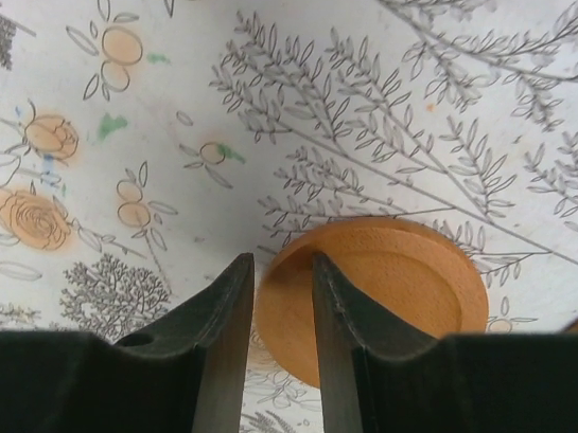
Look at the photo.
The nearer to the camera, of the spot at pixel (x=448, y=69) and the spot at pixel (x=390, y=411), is the spot at pixel (x=390, y=411).
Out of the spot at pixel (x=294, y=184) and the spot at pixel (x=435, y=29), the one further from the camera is the spot at pixel (x=294, y=184).
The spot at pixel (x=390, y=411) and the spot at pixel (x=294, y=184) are 10.0 centimeters apart.
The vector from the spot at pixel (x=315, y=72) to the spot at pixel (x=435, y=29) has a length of 3.6 centimeters.
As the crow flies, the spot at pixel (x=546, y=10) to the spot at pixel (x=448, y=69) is 2.8 centimeters.
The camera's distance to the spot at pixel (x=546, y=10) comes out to 11.1 centimeters.
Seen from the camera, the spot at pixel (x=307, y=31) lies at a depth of 12.0 centimeters.
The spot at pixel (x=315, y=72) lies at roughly 12.5 centimeters from the camera.
